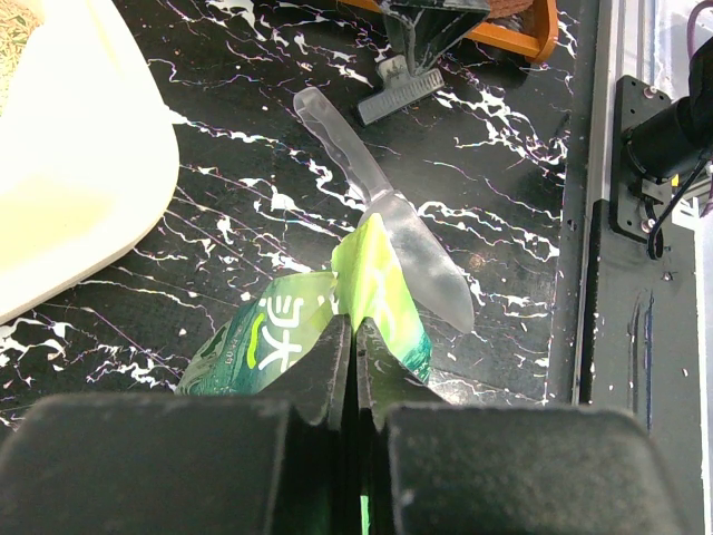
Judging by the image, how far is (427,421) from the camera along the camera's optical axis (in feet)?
0.109

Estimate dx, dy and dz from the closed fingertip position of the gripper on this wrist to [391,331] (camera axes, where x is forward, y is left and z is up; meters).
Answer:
(0.002, -0.014, -0.002)

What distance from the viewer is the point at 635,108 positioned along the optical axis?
1.555 feet

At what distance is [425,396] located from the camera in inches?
3.30

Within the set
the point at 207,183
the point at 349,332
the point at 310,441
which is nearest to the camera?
the point at 310,441

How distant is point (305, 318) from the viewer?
16.4cm

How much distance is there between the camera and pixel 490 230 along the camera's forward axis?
1.281 ft

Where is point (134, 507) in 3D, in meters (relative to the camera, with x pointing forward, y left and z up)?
(0.029, 0.015, -0.016)

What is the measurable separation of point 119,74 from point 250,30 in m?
0.199

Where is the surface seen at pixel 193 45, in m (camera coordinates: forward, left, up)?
(0.356, 0.136, 0.187)

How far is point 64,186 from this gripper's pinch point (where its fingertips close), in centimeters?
14.7

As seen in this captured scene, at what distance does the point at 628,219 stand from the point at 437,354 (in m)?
0.252

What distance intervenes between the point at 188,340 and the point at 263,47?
10.10 inches

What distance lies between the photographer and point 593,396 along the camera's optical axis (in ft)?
1.224

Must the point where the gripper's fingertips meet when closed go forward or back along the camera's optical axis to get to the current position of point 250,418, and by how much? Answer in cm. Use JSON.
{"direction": "back", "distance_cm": 11.6}

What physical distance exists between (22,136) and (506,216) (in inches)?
13.93

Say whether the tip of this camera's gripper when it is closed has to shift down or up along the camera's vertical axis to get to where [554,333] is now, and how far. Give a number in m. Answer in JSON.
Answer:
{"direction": "down", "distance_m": 0.037}

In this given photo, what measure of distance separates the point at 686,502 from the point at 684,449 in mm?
42

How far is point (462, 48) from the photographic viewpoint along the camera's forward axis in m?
0.441

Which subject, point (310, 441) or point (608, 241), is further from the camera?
point (608, 241)

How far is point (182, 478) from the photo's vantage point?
0.099 ft

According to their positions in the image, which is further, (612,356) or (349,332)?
(612,356)

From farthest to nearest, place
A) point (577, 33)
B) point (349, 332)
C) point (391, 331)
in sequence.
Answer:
point (577, 33), point (391, 331), point (349, 332)

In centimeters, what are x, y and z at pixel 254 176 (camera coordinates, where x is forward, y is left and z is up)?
(34.0, 8.1, 7.4)

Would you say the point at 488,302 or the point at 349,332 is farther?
the point at 488,302

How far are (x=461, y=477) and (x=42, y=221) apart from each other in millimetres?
230

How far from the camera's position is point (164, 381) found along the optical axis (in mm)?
284
